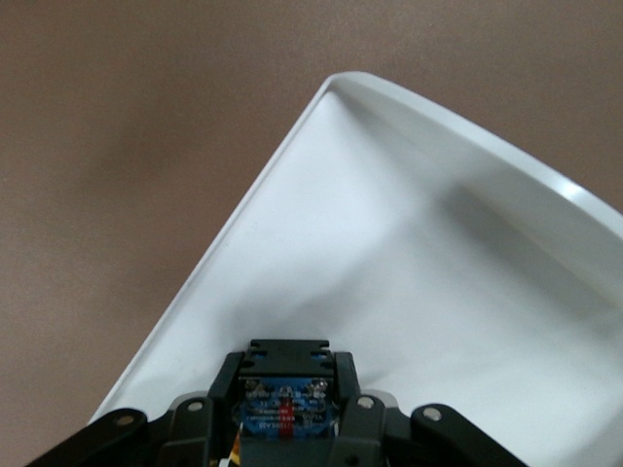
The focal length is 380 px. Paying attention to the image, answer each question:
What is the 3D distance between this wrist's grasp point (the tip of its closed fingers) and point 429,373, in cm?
6.2

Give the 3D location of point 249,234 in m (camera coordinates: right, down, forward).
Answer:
(-0.024, 0.000, 0.143)

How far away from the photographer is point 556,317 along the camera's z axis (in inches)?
6.57

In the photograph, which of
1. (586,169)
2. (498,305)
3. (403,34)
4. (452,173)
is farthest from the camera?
(586,169)

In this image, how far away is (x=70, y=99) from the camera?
20.3 centimetres

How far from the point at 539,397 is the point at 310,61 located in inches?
8.16

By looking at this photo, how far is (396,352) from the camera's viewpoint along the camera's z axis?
0.530 ft

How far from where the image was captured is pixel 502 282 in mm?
163

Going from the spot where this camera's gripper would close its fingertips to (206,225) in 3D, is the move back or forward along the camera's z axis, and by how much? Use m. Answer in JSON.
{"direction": "forward", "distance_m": 0.057}

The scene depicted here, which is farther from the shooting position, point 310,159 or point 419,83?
point 419,83

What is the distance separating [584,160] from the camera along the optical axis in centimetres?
22.8

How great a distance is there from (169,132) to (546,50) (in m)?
0.22

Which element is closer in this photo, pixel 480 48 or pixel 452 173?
pixel 452 173

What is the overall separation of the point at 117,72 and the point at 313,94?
107mm

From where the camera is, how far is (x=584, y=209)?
0.312 feet

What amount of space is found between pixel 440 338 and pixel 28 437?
0.27 m

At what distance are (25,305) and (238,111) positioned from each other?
6.84 inches

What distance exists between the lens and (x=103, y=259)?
221mm

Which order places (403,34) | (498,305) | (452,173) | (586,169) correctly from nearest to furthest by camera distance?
1. (452,173)
2. (498,305)
3. (403,34)
4. (586,169)

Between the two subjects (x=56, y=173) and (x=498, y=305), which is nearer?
(x=498, y=305)

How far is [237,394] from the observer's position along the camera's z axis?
0.451 ft

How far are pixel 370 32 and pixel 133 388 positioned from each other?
0.21 m

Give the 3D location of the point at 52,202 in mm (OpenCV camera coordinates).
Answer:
(-150, -18, 213)

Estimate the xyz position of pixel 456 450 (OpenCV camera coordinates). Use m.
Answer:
(0.035, 0.054, 0.093)

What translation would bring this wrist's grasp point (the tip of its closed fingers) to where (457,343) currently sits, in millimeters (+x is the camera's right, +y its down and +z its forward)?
(74, -12, 2)

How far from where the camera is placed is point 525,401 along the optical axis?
0.581 ft

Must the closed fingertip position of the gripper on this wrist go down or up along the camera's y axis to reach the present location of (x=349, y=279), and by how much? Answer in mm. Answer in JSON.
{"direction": "up", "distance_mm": 42}
